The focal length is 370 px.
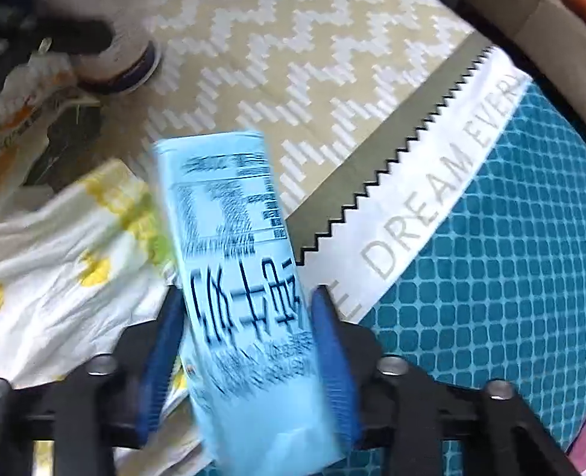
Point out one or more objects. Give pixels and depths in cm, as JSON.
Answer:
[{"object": "teal checked cover", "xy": [496, 316], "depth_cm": 18.3}, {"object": "light blue carton", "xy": [243, 274], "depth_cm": 11.1}]

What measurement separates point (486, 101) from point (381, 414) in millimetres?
225

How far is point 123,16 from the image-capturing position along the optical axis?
0.147 m

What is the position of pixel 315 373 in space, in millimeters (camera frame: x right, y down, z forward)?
(8, 43, 113)

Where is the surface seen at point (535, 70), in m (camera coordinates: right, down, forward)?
(0.630, -0.395, 0.719)

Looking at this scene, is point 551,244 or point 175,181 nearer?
point 175,181

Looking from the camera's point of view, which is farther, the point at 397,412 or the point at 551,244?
the point at 551,244

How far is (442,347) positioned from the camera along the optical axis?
177mm

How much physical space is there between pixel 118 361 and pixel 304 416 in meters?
0.061

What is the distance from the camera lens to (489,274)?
0.619 feet

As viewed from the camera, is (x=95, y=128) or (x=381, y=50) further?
(x=381, y=50)

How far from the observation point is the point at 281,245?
0.117 m

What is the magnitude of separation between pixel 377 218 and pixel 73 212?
14.5 cm

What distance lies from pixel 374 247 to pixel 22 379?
0.172 m

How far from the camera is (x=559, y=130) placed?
8.66 inches

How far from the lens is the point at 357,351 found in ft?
0.300

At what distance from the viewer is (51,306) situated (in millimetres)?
120

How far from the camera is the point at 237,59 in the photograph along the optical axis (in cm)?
20.5
